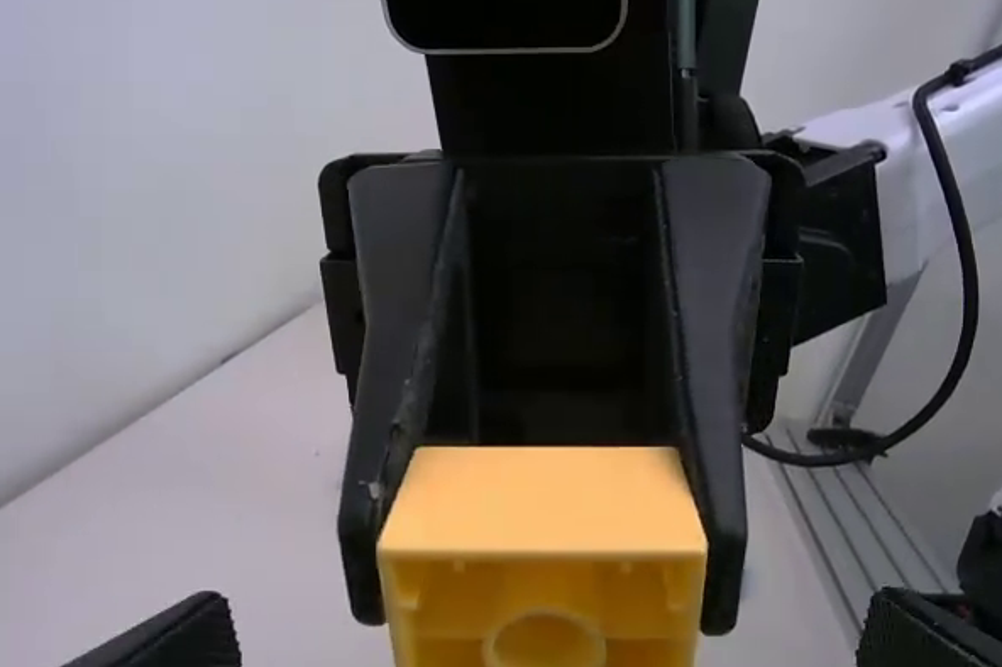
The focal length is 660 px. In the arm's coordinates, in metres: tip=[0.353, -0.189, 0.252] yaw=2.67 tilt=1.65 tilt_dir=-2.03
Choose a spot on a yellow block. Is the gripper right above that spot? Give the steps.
Yellow block: pixel (542, 503)
Spot straight below the gripper: below the image
Error right in the image ≈ -0.008 m
Error up in the image ≈ -0.019 m (measured parallel to the ground, though from here the point appears above the landing spot)
Image right, in the arm's axes = (cos(yaw), sin(yaw)) = (cos(2.67), sin(2.67)) = (-0.891, 0.454)
Image up, in the arm's axes = (-sin(yaw), cos(yaw)) = (-0.454, -0.891)
Move = error right × image right + error up × image up = -0.008 × (-0.891, 0.454) + (-0.019) × (-0.454, -0.891) = (0.016, 0.013) m
New position = tip + move = (0.353, -0.189) + (0.016, 0.013) = (0.369, -0.176) m
Length of the move = √(0.016² + 0.013²) = 0.021 m
Lined up (within 0.02 m)? 0.021 ≥ 0.02, so no
